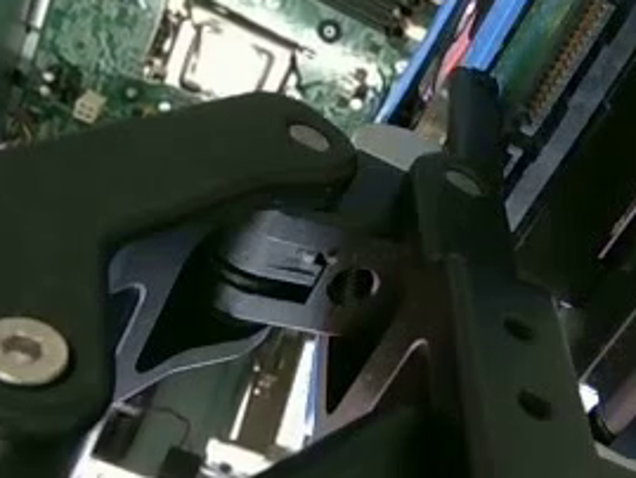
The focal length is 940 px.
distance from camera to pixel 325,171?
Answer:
About 10.6 centimeters.
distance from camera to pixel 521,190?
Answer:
About 12.9 centimeters.
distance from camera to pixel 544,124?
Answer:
About 12.9 centimeters.
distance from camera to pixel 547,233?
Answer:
About 13.1 centimeters.
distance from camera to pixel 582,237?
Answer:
About 13.1 centimeters.
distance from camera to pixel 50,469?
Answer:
About 7.0 centimeters.
